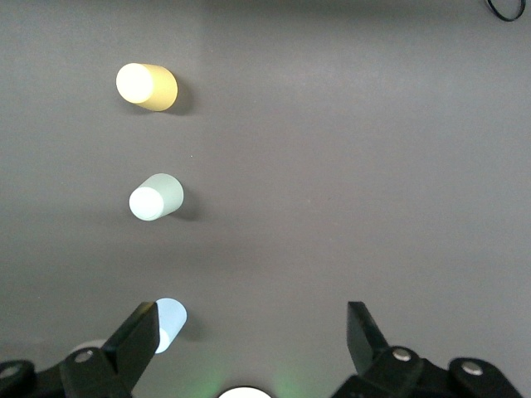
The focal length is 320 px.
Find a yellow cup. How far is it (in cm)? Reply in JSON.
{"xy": [146, 84], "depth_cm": 47.0}
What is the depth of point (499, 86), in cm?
54.1
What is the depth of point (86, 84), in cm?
55.2
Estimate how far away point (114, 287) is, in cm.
64.6
